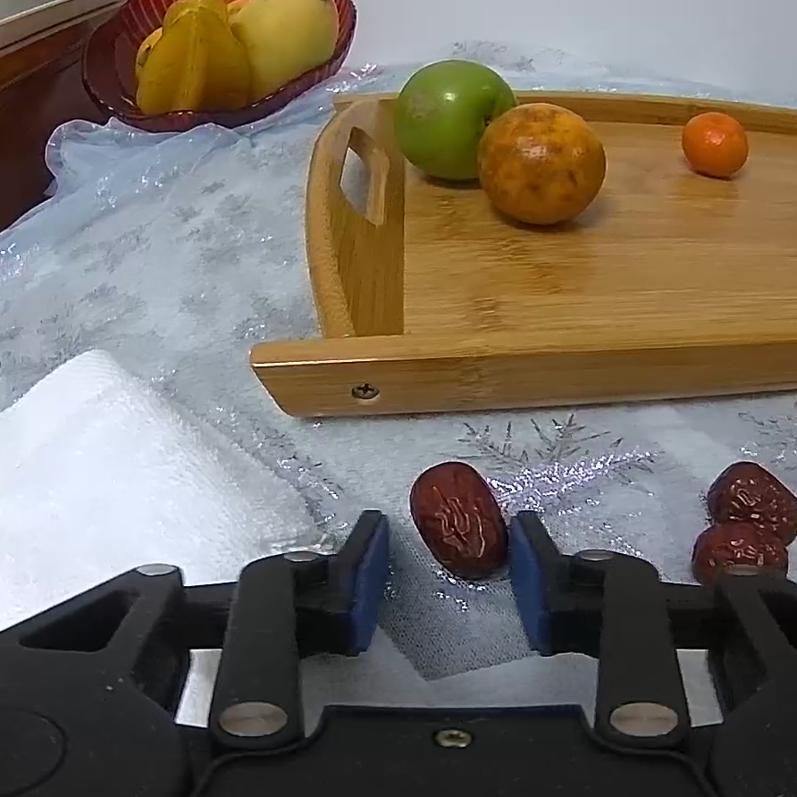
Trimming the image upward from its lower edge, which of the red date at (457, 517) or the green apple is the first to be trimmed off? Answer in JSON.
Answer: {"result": "the red date"}
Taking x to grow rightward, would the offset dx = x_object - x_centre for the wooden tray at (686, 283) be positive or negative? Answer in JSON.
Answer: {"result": "positive"}
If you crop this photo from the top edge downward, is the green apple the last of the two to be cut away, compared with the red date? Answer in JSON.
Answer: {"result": "no"}
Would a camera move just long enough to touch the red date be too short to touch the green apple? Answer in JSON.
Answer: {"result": "yes"}
